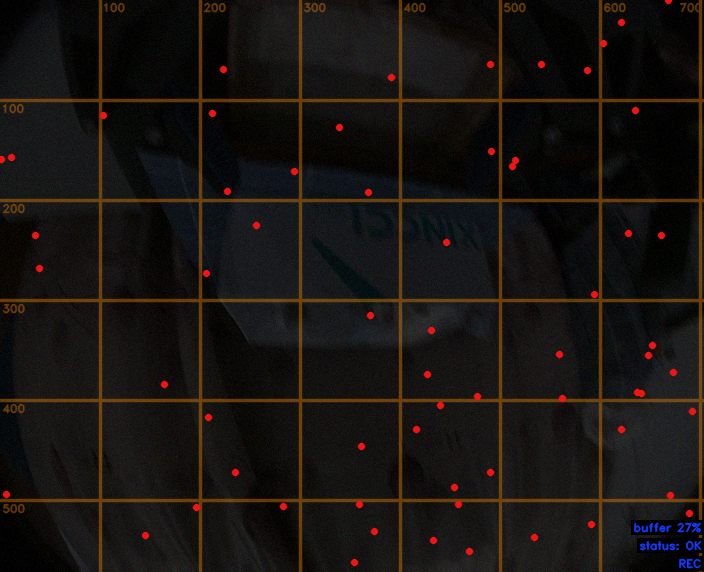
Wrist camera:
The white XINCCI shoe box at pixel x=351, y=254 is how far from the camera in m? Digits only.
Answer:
0.253
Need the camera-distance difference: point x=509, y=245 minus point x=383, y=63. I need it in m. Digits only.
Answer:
0.396
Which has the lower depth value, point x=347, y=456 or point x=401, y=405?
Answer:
point x=347, y=456
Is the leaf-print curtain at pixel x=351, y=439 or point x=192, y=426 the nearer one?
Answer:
point x=192, y=426
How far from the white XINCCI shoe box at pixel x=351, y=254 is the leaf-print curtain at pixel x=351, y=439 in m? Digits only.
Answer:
0.426
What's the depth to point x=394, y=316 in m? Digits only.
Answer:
0.312
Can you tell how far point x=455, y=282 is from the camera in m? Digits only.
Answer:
0.273
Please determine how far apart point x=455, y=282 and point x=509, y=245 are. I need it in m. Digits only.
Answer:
0.573
